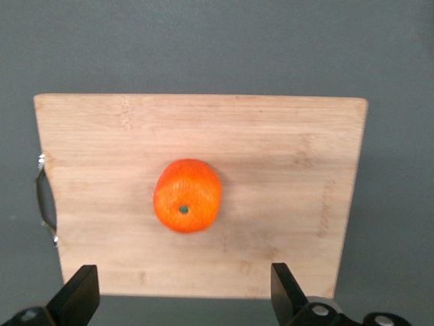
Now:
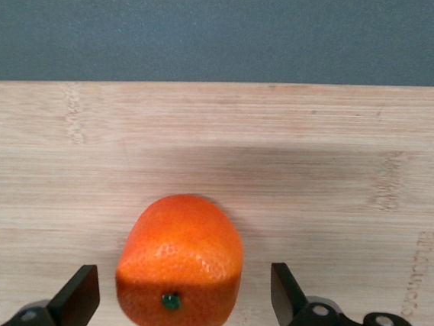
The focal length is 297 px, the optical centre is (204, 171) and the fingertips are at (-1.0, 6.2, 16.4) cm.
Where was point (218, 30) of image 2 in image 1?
[208, 65]
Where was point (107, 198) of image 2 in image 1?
[142, 162]
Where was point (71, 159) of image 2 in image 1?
[122, 139]
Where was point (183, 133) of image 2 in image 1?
[188, 123]
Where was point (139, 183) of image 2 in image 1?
[162, 153]
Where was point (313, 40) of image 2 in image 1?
[261, 71]
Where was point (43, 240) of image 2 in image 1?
[103, 189]
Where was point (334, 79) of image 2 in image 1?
[272, 92]
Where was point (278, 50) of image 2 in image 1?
[242, 76]
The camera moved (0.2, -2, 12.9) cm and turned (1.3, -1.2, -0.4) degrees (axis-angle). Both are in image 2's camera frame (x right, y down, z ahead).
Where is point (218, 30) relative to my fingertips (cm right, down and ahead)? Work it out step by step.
In image 1: (208, 65)
Lens distortion: small
Without the rotation = (208, 65) rotated by (-1.3, 1.2, 0.4) degrees = (215, 73)
Shift in y = 73 - 30 = 43 px
Pixels from centre = 73 - 171 = -98 px
Depth = (focal length * move down - pixels from centre * move ahead) / shift = (297 * (-2) - (-98) * 12.9) / 43 = (-594 - (-1264.2)) / 43 = 670.2 / 43 = 15.6 cm
Right of the camera = (x - centre x) * depth / focal length = (218 - 204) * 15.6 / 297 = 0.7 cm
Down from the camera = (y - centre y) * depth / focal length = (30 - 171) * 15.6 / 297 = -7.4 cm
Offset = (right, down, depth) - fingertips = (0.7, -7.4, 15.6) - (-1.0, 6.2, 16.4) = (1.7, -13.6, -0.8) cm
If I closed now, would that point be between the fingertips? no
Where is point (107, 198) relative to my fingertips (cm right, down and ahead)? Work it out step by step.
In image 1: (142, 162)
Lens distortion: small
Without the rotation = (142, 162) rotated by (-1.3, 1.2, 0.4) degrees = (149, 168)
Shift in x = 149 - 107 = 42 px
Pixels from centre = 149 - 204 = -55 px
Depth = (focal length * move right - pixels from centre * move ahead) / shift = (297 * 0.2 - (-55) * 12.9) / 42 = (59.4 - (-709.5)) / 42 = 768.9 / 42 = 18.3 cm
Right of the camera = (x - centre x) * depth / focal length = (107 - 204) * 18.3 / 297 = -6.0 cm
Down from the camera = (y - centre y) * depth / focal length = (198 - 171) * 18.3 / 297 = 1.7 cm
Offset = (right, down, depth) - fingertips = (-6.0, 1.7, 18.3) - (-1.0, 6.2, 16.4) = (-5.0, -4.5, 1.9) cm
If I closed now, would that point be between the fingertips? no
